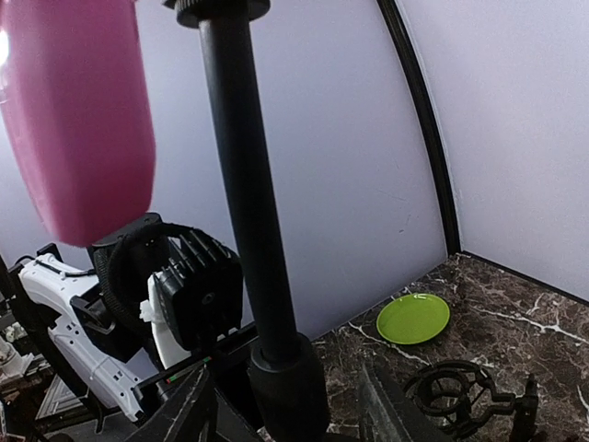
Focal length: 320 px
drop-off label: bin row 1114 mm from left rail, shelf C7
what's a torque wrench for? It tightens a bolt or nut to a set torque.
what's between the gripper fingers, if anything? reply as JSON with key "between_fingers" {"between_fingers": "black pole with a thicker lower end"}
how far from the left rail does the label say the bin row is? The label says 1114 mm from the left rail.
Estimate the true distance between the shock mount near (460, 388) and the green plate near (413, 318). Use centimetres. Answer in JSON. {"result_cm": 36.4}
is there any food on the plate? No, the plate is empty.
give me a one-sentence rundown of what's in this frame A wrist camera view of a brown marble-patterned surface with a green plate and a black ring-shaped mount on it, a black pole up close, a blurry pink object at upper left, and a white and black robot arm behind.
